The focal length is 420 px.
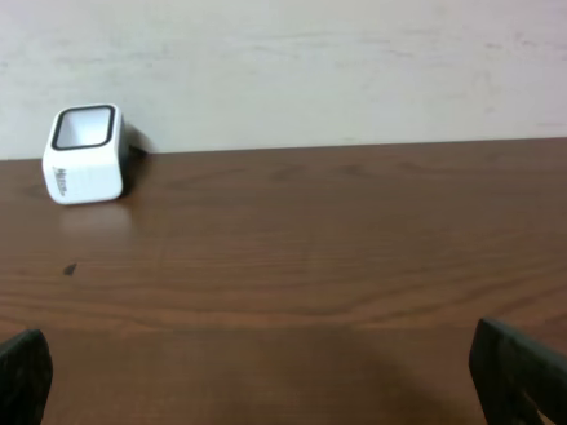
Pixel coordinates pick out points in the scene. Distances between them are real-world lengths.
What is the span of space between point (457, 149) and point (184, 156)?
38.0 cm

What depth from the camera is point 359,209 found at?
0.460 meters

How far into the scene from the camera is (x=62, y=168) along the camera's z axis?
0.460 metres

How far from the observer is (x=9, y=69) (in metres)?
0.545

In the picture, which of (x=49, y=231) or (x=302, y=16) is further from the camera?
(x=302, y=16)

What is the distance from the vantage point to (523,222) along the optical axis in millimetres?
431

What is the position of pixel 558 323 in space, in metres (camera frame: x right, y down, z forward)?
(0.199, 0.081, 0.318)

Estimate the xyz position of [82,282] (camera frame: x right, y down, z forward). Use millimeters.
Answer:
(-183, 63, 367)

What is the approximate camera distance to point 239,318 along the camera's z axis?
327 mm

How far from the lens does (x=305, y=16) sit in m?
0.520

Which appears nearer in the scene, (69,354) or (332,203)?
(69,354)

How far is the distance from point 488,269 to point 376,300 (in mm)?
108

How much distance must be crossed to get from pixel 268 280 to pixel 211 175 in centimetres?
22.4

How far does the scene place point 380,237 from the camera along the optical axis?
1.368ft

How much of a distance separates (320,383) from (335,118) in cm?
39.8

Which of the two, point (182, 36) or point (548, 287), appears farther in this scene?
point (182, 36)

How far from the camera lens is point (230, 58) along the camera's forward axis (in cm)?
54.5

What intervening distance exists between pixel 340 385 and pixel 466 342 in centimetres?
9.8

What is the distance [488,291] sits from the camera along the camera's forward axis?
34.9 cm

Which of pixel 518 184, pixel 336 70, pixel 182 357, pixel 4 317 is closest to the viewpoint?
pixel 182 357

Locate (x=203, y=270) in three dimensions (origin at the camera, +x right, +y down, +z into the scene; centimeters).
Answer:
(-7.3, 5.3, 37.8)

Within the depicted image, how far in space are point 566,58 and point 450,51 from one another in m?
0.148

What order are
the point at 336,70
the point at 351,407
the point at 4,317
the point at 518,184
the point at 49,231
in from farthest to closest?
the point at 336,70, the point at 518,184, the point at 49,231, the point at 4,317, the point at 351,407
